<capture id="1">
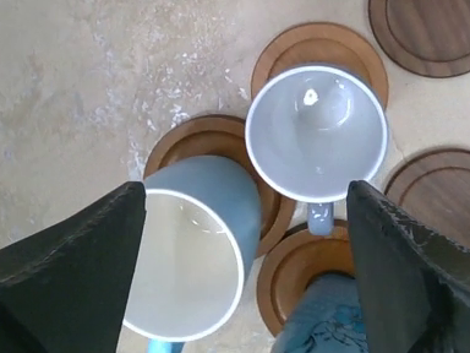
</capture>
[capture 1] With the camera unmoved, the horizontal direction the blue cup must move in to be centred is left.
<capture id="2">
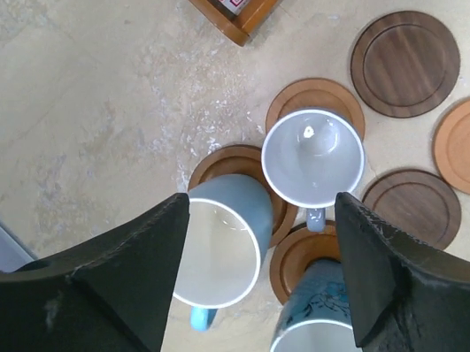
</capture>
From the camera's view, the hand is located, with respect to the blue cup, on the left.
